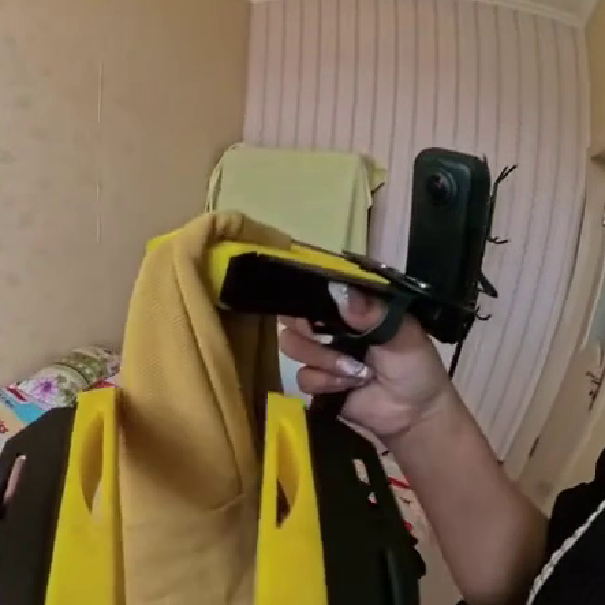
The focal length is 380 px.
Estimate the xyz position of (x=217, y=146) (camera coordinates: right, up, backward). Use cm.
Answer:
(-63.6, 132.2, -311.8)

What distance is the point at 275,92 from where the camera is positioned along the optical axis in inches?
122.29

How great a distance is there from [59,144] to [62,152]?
0.052 m

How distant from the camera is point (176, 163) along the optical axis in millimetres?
2741

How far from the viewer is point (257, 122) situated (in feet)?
10.650

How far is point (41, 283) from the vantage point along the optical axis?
6.198ft

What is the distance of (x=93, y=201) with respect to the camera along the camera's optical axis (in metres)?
2.146

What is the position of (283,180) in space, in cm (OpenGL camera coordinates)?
(-11.3, 92.1, -292.9)

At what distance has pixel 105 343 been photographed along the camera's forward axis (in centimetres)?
241.2

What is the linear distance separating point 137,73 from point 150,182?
771mm

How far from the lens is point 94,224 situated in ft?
7.162

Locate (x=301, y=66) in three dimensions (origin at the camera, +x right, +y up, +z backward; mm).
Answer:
(93, 1930, -2954)

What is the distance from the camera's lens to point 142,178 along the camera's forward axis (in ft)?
8.122

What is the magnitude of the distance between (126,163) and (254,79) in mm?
1501

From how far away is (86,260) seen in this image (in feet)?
7.115
